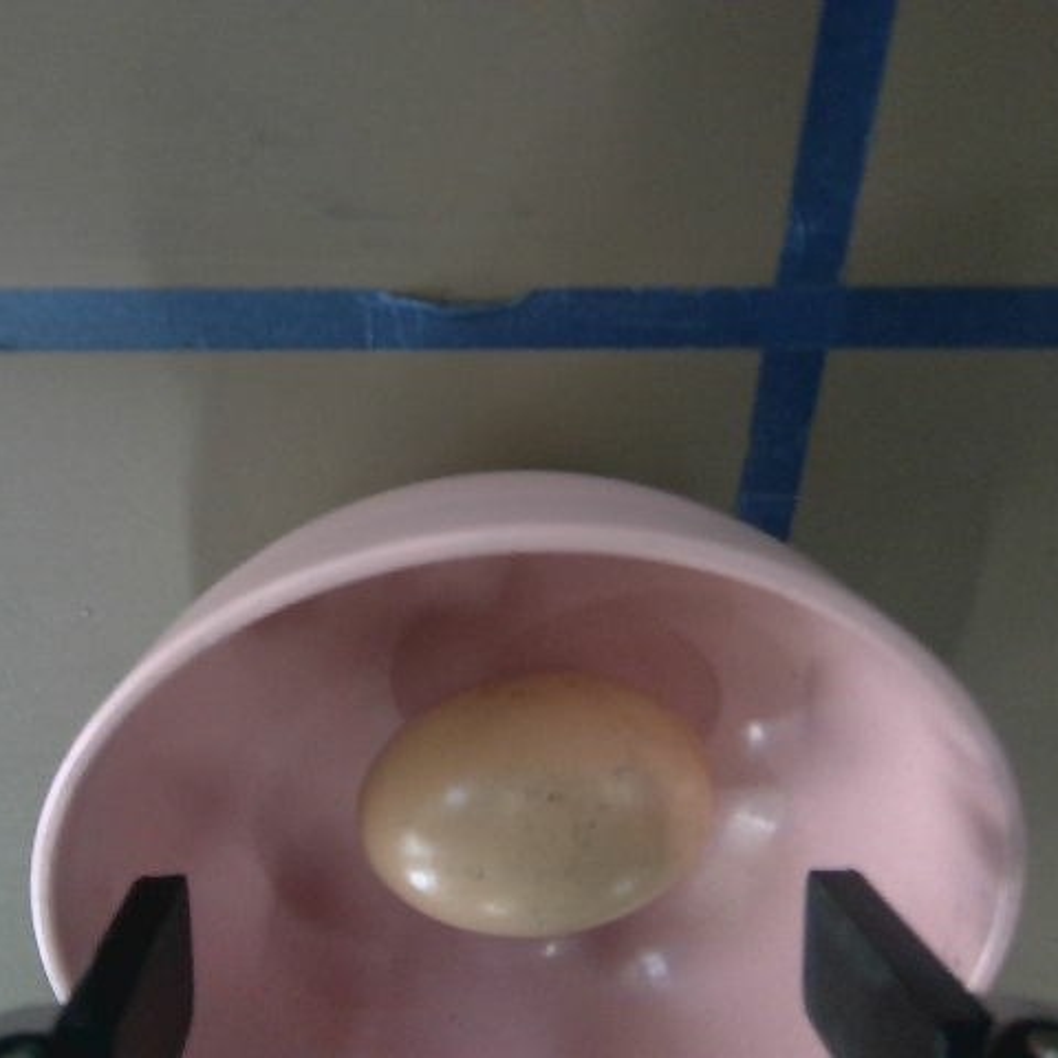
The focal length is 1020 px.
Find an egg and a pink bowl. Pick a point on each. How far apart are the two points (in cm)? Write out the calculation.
Egg: pixel (541, 803), depth ≈ 16.5 cm
Pink bowl: pixel (217, 770), depth ≈ 17.2 cm
Gap in the image plane ≈ 5.4 cm
Depth gap = 17.2 − 16.5 = 0.7 cm
Distance = √(gap in the image plane² + depth gap²) = √(5.4² + 0.7²) = 5.4 cm
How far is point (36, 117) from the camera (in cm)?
14.1
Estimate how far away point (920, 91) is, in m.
0.138
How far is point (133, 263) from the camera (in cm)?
15.1
